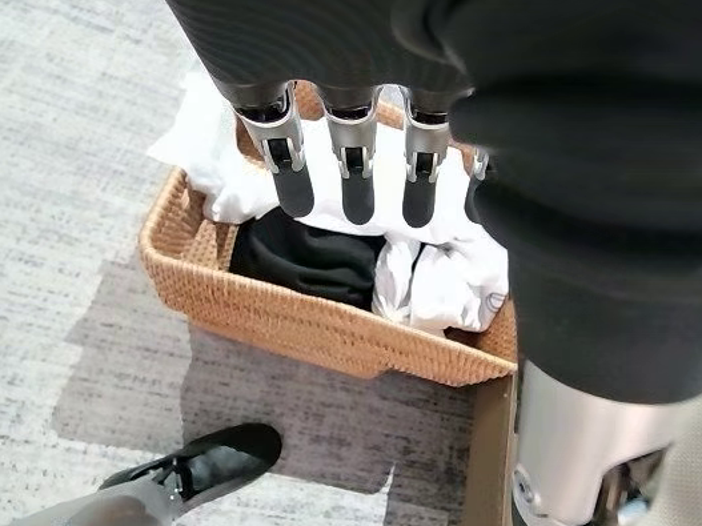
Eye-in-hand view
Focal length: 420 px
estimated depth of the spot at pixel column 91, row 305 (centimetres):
52.7
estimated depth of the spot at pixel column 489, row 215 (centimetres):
6.9
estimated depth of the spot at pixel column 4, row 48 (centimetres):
66.1
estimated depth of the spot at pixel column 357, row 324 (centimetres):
37.5
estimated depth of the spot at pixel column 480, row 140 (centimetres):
6.3
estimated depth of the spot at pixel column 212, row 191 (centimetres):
43.2
